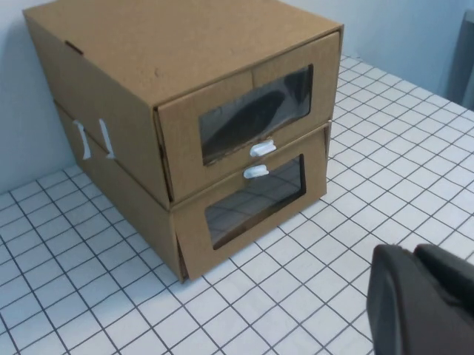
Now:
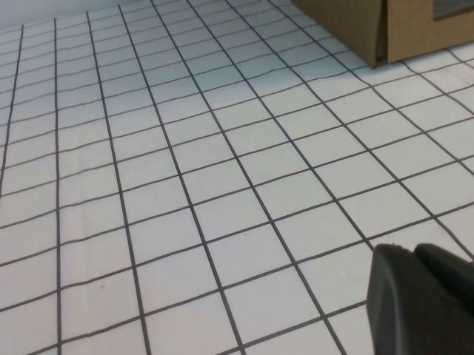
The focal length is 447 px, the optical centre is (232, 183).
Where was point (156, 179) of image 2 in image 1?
out of view
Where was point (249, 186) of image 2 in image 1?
out of view
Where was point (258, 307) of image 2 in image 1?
out of view
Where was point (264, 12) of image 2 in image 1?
[90, 220]
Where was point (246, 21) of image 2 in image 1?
[77, 232]
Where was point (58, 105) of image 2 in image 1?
out of view
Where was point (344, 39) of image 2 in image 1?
[158, 254]
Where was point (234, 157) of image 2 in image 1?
out of view
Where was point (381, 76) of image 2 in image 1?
[188, 291]
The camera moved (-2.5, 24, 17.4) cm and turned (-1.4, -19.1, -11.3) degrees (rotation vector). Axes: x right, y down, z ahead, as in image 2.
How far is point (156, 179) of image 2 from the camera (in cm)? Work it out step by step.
Match in image 1: out of view, so can't triangulate
Depth ≈ 36.0 cm
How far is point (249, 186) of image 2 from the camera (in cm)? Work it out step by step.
Match in image 1: out of view, so can't triangulate
Depth ≈ 34.0 cm
